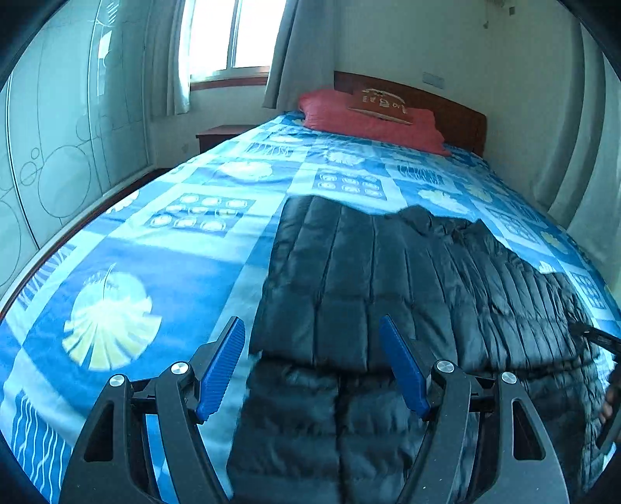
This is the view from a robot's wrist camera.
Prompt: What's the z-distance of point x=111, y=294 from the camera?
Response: About 19.6 cm.

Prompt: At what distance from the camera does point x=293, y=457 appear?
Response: Maybe 10.6 cm.

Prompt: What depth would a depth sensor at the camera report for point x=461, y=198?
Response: Its depth is about 58.0 cm.

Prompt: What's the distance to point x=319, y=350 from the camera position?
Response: Close to 15.8 cm.

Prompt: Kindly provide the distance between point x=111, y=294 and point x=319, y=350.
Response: Just about 23.6 cm.

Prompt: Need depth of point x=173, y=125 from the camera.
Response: I'd estimate 150.3 cm.

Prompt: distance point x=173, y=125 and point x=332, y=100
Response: roughly 136.4 cm

